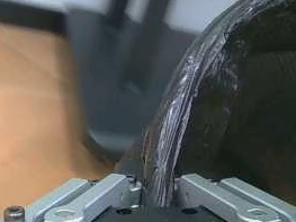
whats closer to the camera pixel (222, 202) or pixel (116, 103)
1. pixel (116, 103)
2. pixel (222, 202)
2. pixel (222, 202)
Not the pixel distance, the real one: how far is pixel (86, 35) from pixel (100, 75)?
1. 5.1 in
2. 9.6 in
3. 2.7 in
1. 5.1 in
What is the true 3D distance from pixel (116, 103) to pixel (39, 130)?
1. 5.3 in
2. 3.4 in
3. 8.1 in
1. 5.3 in
